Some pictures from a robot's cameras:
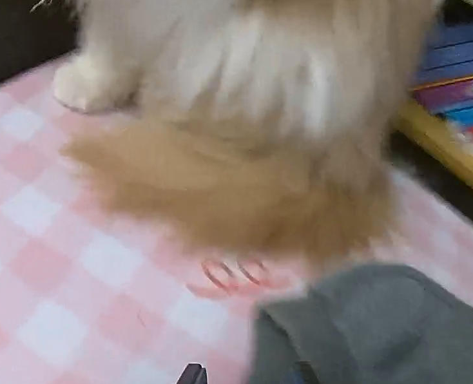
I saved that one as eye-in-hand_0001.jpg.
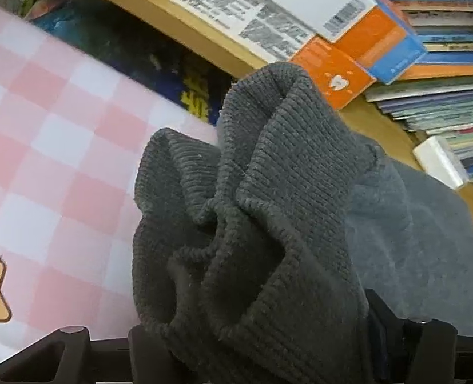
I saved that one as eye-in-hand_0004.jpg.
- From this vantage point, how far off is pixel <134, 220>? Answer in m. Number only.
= 0.200
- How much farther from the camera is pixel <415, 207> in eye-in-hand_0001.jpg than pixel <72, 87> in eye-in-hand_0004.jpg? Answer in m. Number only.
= 0.184
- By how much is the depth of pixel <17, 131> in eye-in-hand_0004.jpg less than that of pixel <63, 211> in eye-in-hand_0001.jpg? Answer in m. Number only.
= 0.061
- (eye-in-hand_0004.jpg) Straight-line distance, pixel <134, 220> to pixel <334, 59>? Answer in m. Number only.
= 0.168
